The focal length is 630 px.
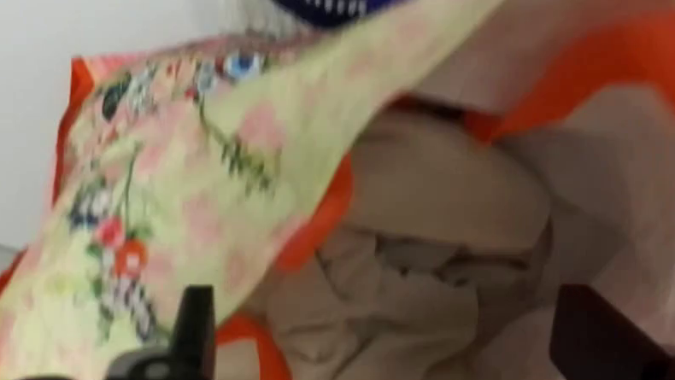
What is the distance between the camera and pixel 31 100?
1.927 ft

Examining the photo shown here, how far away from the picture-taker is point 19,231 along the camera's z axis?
68.3 centimetres

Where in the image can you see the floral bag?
(174,210)

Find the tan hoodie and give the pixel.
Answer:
[378,346]

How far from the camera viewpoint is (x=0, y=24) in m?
0.543

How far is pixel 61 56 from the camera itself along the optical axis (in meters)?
0.563

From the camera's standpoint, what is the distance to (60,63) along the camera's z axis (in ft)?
1.859

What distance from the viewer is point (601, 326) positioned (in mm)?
141
